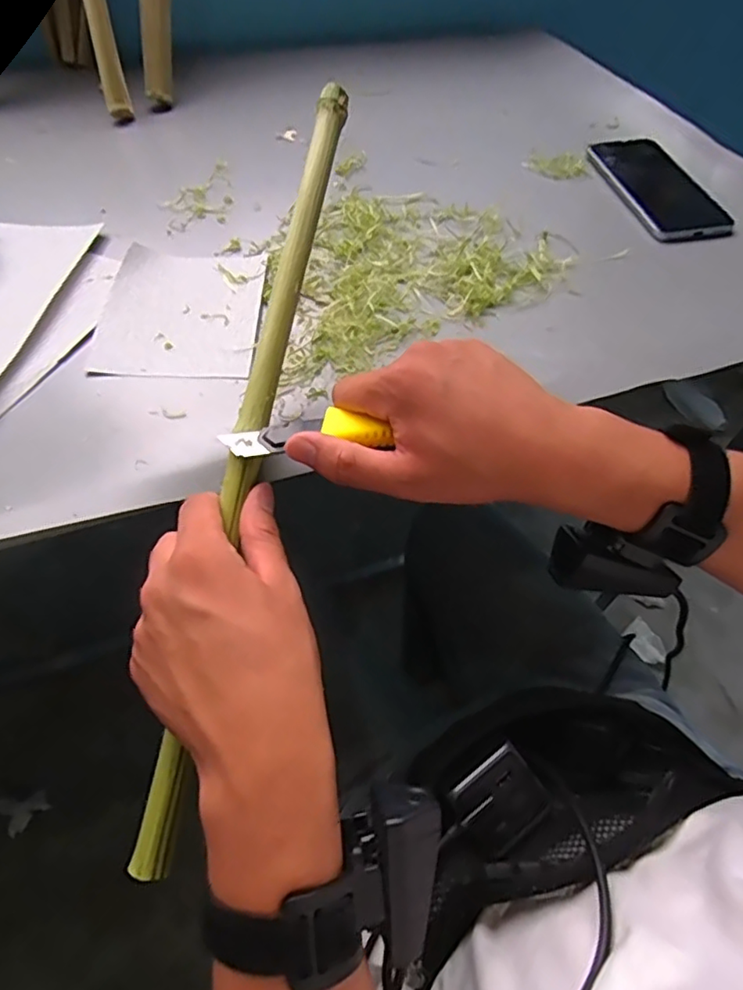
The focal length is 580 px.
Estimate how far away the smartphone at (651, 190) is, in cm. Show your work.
Edges: (589, 147), (732, 233)
Real span across the view ≈ 15.7 cm
Span in the image = √((732 − 589)² + (233 − 147)²) = 167 px
Distance from the camera = focal length × real span ÷ span in the image = 580 × 15.7 ÷ 167 = 54.5 cm
